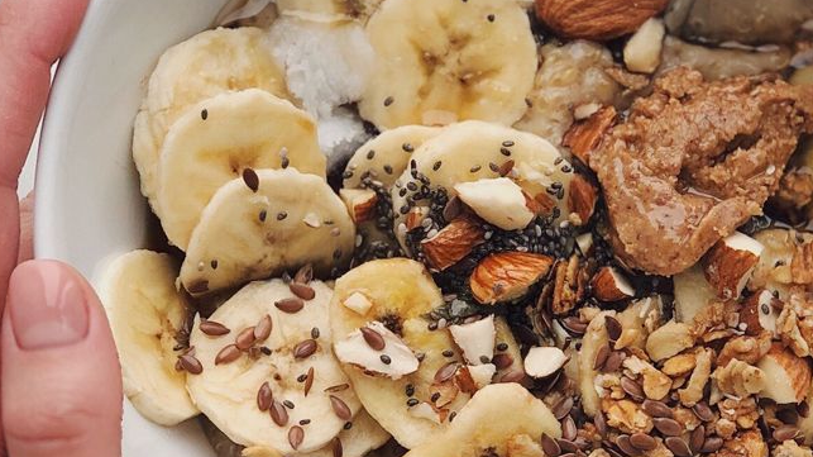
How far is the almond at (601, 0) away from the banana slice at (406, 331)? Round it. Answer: Looks like 7 cm.
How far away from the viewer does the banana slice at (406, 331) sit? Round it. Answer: The camera is 33 cm from the banana slice at (406, 331).
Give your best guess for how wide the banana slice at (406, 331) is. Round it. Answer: 3 cm or so.
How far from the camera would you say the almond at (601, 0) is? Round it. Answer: 34 cm or so.
